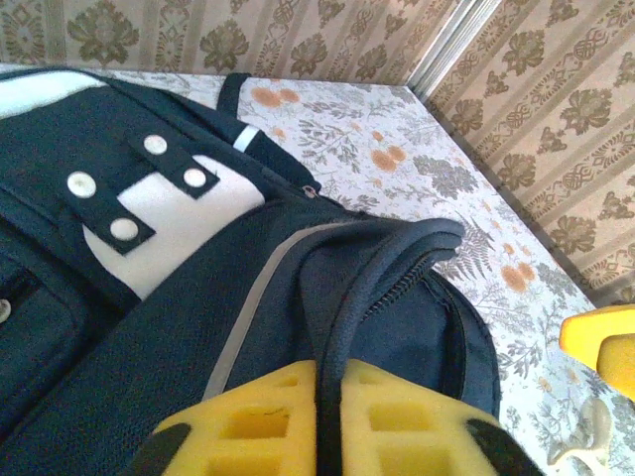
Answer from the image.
| the spot at pixel (201, 406) distance from lens | 7.1 centimetres |
| viewer distance to the spot at pixel (537, 187) | 65.8 centimetres |
| the spot at pixel (96, 98) depth from viewpoint | 26.7 centimetres |
| the spot at pixel (362, 178) depth from viewpoint | 49.8 centimetres |
| the spot at pixel (43, 111) range from camera | 24.2 centimetres |
| the spot at pixel (492, 174) depth estimate | 71.4 centimetres |
| the spot at pixel (47, 129) distance from viewpoint | 23.2 centimetres |
